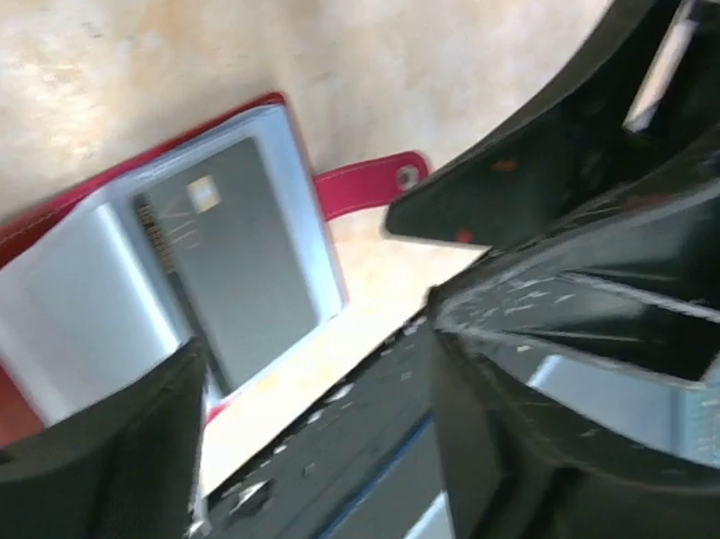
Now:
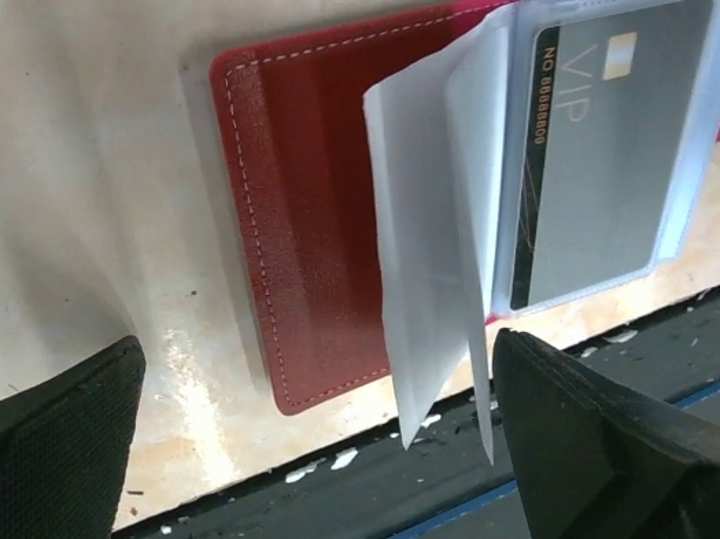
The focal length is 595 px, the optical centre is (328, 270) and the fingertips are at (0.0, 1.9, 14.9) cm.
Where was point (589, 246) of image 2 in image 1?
[260, 327]
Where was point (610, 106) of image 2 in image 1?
[216, 227]
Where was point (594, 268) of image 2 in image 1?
[275, 341]
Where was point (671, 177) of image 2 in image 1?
[297, 261]
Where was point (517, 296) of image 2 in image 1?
[223, 385]
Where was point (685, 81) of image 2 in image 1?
[266, 192]
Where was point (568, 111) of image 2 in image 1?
[184, 243]
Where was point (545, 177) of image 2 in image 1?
[191, 294]
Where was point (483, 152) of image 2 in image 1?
[129, 295]
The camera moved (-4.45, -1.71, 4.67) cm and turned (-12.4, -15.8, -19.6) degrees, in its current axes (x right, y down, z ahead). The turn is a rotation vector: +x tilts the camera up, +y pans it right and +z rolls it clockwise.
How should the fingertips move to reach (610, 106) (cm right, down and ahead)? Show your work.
Match in image 1: (216, 227)
Lens distortion: small
Without the rotation = (216, 227) rotated by (12.4, 15.8, 19.6) degrees = (422, 88)
Shift in x = 422 - 610 = -188 px
Pixels from centre = 422 - 328 = 94 px
Depth = (focal length * move right - pixels from centre * move ahead) / shift = (595 * (-4.45) - 94 * 4.67) / (-188) = (-2647.75 - 438.98) / (-188) = -3086.73 / (-188) = 16.4 cm
Right of the camera ≈ 7.9 cm
Down from the camera ≈ -4.6 cm
From the fingertips = (right, down, depth) - fingertips = (7.9, -4.6, 16.4) - (0.0, 1.9, 14.9) = (7.9, -6.5, 1.5) cm
Would the fingertips close on that exact spot? no
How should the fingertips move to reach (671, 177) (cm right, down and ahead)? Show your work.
Match in image 1: (297, 261)
Lens distortion: small
Without the rotation = (297, 261) rotated by (12.4, 15.8, 19.6) degrees = (490, 148)
Shift in x = 490 - 671 = -181 px
Pixels from centre = 490 - 328 = 162 px
Depth = (focal length * move right - pixels from centre * move ahead) / shift = (595 * (-4.45) - 162 * 4.67) / (-181) = (-2647.75 - 756.54) / (-181) = -3404.29 / (-181) = 18.8 cm
Right of the camera ≈ 11.0 cm
Down from the camera ≈ -3.0 cm
From the fingertips = (right, down, depth) - fingertips = (11.0, -3.0, 18.8) - (0.0, 1.9, 14.9) = (11.0, -4.9, 3.9) cm
Would the fingertips close on that exact spot? no
